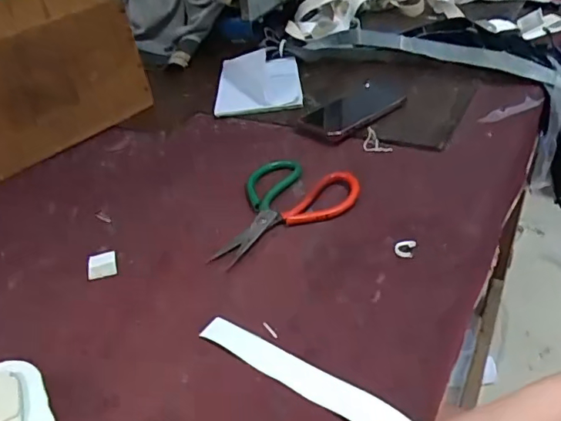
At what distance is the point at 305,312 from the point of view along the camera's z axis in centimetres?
45.1

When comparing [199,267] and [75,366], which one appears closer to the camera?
[75,366]

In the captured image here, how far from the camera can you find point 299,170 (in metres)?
0.628

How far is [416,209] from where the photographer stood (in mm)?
551

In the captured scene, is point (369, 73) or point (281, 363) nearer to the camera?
point (281, 363)

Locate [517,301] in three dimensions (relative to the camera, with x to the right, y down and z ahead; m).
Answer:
(0.606, 0.233, 1.332)

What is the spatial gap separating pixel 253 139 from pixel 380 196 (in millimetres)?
220

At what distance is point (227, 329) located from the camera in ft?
1.465

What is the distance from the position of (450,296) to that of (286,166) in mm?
263

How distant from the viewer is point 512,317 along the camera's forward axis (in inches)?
50.27

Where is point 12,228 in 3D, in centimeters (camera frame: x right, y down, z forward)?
(-31.1, 2.1, 60.6)

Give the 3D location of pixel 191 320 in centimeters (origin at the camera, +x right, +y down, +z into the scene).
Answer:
(-7.9, 9.7, 46.1)

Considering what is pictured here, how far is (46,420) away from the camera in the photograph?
14.13 inches

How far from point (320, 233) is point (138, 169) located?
10.51 inches

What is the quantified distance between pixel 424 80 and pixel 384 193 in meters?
0.296

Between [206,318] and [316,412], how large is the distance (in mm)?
134

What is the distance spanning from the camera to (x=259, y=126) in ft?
2.432

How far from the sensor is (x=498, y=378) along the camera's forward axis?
1157 mm

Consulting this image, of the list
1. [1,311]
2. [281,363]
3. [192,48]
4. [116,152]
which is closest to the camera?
[281,363]

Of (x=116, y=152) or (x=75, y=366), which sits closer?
(x=75, y=366)

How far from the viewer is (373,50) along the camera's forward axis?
0.852 meters

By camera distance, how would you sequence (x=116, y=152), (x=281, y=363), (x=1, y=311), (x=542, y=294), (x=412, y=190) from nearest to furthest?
(x=281, y=363), (x=1, y=311), (x=412, y=190), (x=116, y=152), (x=542, y=294)

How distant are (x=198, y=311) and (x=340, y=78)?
0.527 metres
